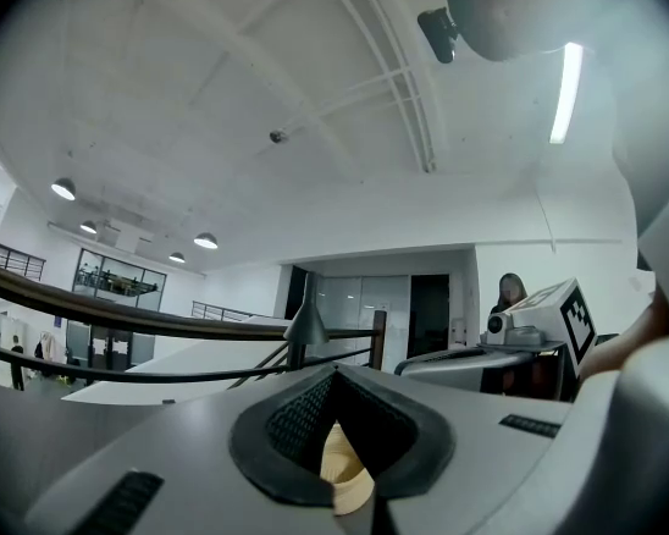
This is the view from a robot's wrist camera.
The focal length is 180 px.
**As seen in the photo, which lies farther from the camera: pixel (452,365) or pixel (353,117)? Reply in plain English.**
Of pixel (452,365) and pixel (353,117), the camera is farther from pixel (353,117).

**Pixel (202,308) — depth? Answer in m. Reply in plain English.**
The z-distance from the camera to pixel (202,308) is 5.86 meters.

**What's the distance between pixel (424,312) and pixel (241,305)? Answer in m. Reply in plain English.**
Pixel (424,312) and pixel (241,305) sit about 4.70 meters from each other.

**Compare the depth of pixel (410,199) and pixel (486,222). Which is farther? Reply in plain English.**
Of pixel (410,199) and pixel (486,222), the one with the larger depth is pixel (410,199).

